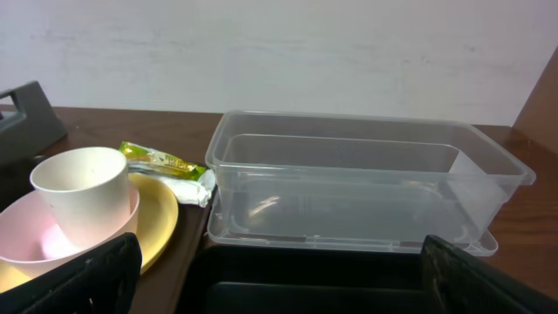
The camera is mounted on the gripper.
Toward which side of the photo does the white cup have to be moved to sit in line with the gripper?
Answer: Right
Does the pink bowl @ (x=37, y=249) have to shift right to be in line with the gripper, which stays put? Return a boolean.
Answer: True
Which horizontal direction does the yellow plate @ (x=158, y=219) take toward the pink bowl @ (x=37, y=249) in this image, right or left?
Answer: Left
